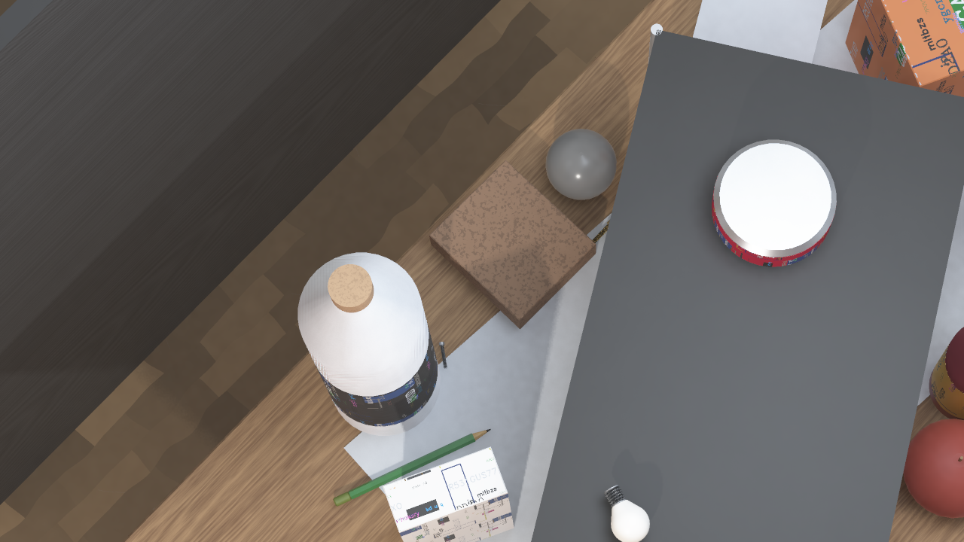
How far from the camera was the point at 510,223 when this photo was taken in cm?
199.1

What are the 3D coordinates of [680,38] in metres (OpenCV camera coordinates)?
(0.143, -0.167, 1.809)

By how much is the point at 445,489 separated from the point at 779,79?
378 mm

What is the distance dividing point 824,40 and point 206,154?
663mm

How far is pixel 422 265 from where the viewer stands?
79.52 inches

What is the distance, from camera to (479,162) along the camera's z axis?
2781mm

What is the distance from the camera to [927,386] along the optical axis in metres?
1.977

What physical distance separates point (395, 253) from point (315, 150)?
0.156m

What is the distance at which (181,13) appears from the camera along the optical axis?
212.1cm

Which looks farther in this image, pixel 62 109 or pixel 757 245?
pixel 62 109

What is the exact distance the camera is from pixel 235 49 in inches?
89.77

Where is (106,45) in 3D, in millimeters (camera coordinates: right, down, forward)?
(-305, -183, 2043)

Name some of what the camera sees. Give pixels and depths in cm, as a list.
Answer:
- ball (581, 164): 197.8 cm
- bulb (626, 517): 169.8 cm

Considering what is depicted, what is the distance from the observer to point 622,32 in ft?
6.767

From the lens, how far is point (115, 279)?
2.475m

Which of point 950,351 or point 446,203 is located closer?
point 950,351

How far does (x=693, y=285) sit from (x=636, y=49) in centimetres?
35.3
